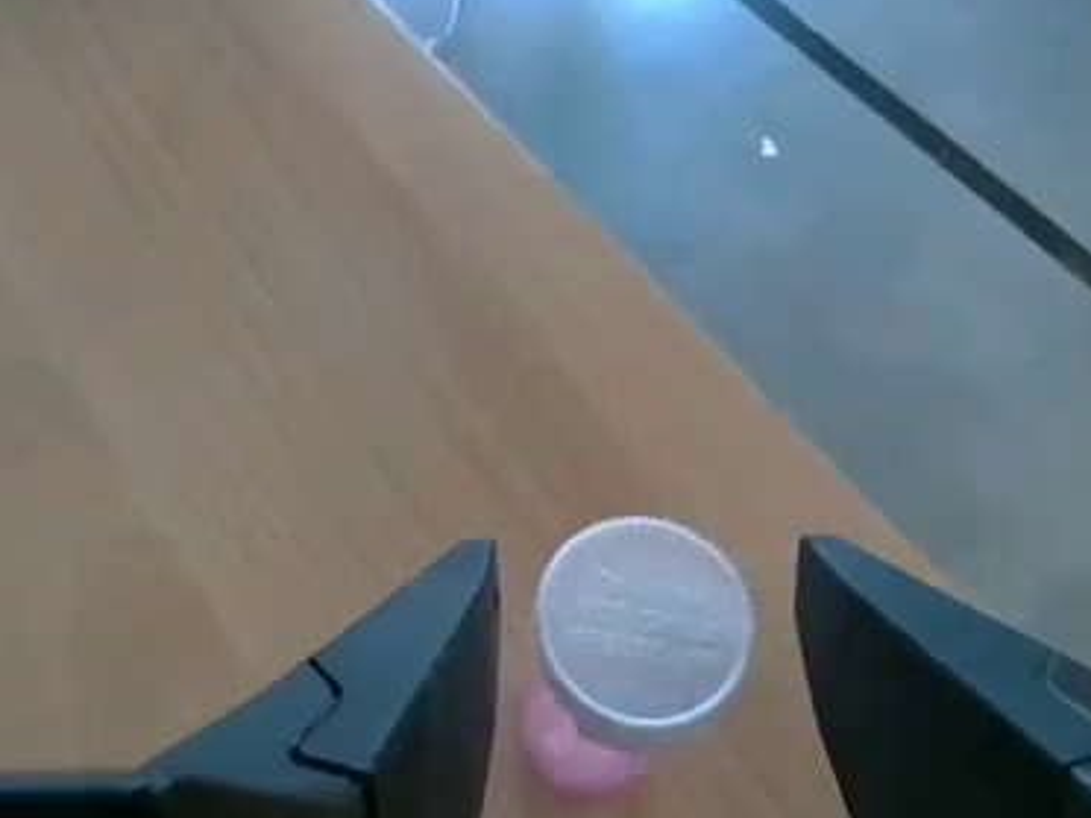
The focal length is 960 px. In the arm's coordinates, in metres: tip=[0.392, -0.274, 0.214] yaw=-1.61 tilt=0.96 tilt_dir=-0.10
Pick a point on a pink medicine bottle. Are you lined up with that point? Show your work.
Pink medicine bottle: at (640, 628)
Where the gripper would land, going straight down: (655, 595)
Gap right in the image ≈ -0.002 m
Gap up in the image ≈ -0.004 m
Image right, in the arm's axes = (cos(yaw), sin(yaw)) = (cos(-1.61), sin(-1.61)) = (-0.039, -0.999)
Image up, in the arm's axes = (-sin(yaw), cos(yaw)) = (0.999, -0.039)
Move = gap right × image right + gap up × image up = -0.002 × (-0.039, -0.999) + (-0.004) × (0.999, -0.039) = (-0.004, 0.002) m
New position = tip + move = (0.392, -0.274) + (-0.004, 0.002) = (0.388, -0.272) m
Length of the move = √((-0.004)² + 0.002²) = 0.004 m
Lined up (within 0.02 m)? 0.004 < 0.02, so yes
